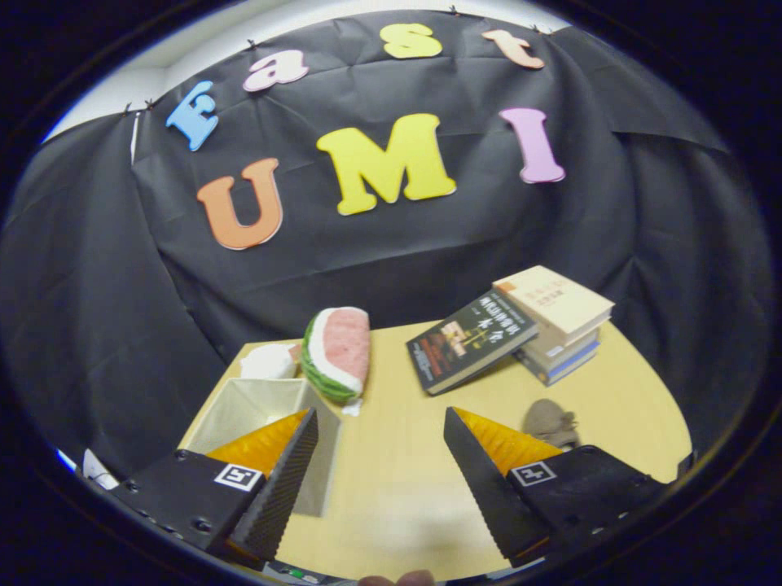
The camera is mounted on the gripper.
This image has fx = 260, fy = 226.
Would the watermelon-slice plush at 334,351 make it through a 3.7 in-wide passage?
no
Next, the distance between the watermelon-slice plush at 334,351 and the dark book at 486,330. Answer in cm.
31.9 cm
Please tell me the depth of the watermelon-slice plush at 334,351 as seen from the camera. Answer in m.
0.529 m
